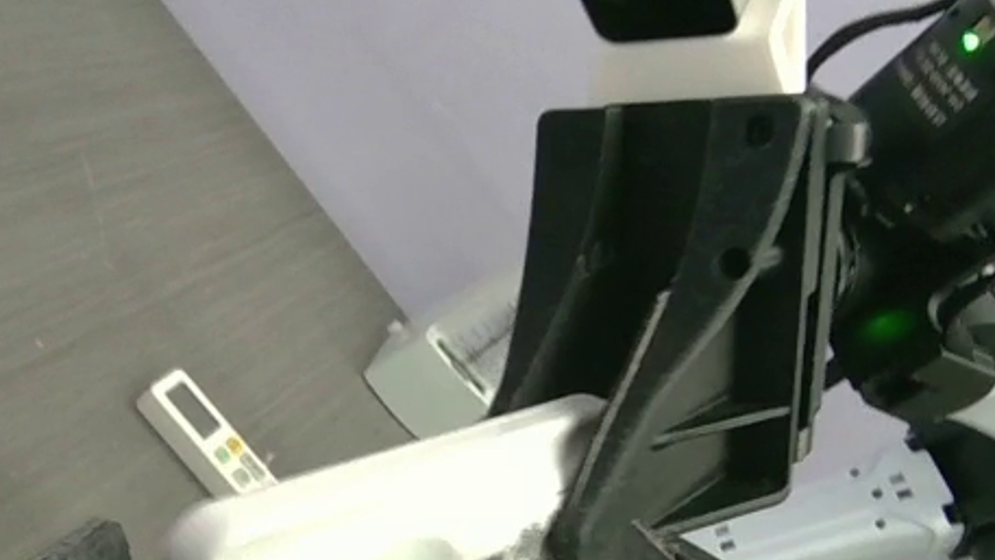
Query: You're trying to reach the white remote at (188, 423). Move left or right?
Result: left
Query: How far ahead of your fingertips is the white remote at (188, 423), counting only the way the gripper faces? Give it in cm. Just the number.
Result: 28
